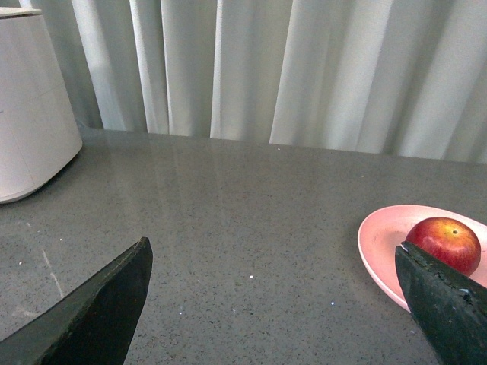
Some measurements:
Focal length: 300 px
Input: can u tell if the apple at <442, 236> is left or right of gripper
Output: right
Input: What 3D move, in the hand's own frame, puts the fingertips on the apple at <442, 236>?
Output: right 23.2 centimetres; down 16.4 centimetres; forward 20.7 centimetres
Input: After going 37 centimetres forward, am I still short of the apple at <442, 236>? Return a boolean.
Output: false
